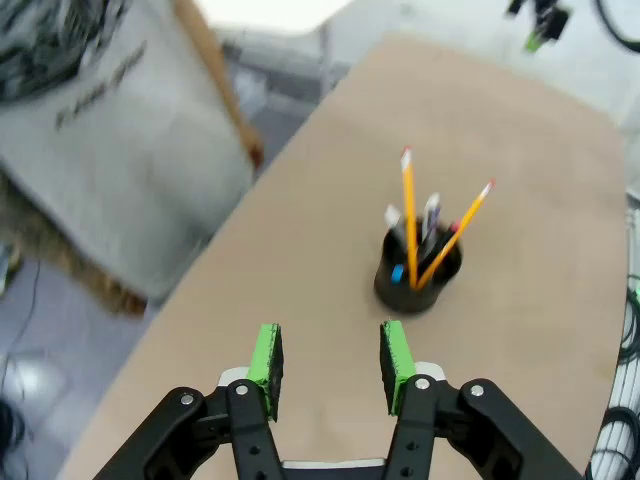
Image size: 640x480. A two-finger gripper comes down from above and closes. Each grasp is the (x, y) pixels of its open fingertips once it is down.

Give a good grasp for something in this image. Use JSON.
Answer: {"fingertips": [[377, 216], [463, 247]]}

